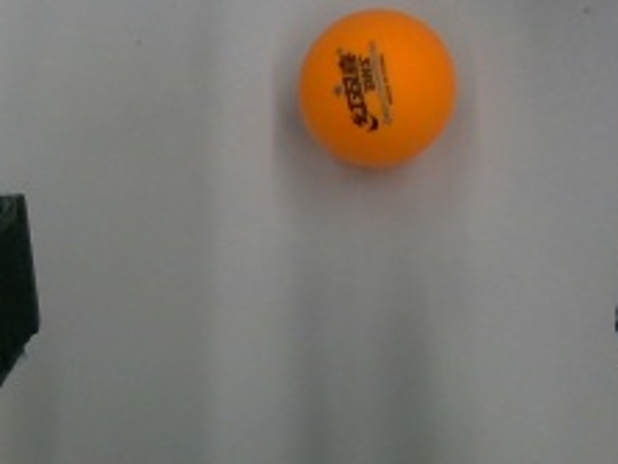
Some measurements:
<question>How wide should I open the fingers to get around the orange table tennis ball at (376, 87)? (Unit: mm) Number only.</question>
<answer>38</answer>
